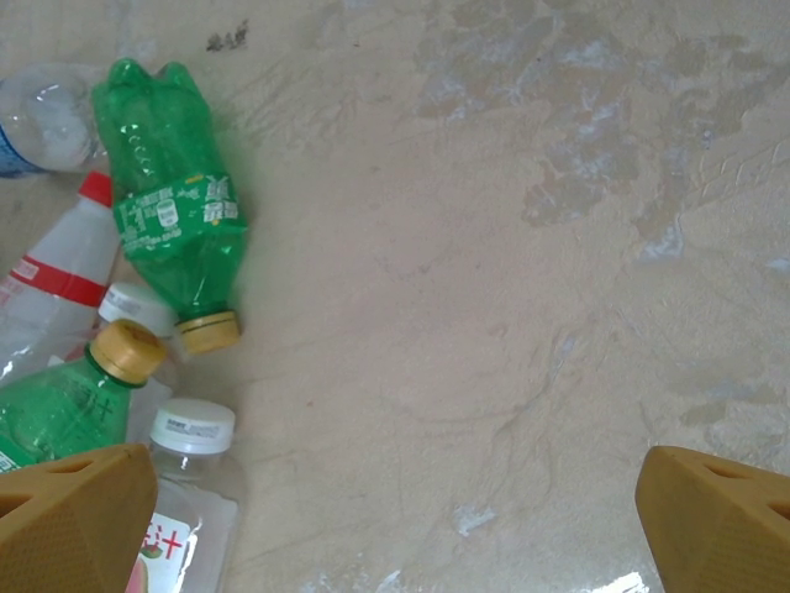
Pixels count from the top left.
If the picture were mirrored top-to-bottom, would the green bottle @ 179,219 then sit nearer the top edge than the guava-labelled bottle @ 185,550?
No.
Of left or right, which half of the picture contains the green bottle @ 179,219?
Left.
